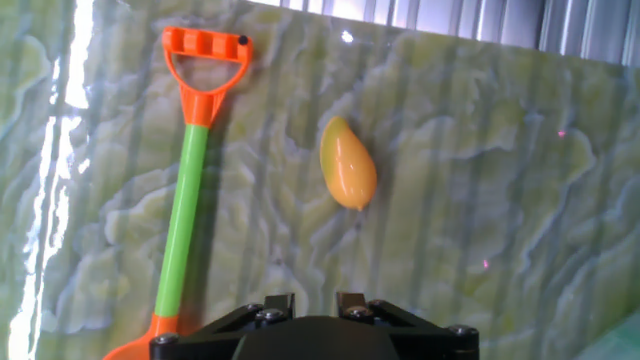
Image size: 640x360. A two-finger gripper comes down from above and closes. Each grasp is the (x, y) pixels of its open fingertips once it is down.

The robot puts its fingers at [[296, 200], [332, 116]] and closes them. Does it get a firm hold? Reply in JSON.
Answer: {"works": false, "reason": "slips"}

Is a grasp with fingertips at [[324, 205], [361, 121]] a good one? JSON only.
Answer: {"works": true}

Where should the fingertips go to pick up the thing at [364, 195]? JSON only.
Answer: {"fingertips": [[311, 177], [378, 149]]}

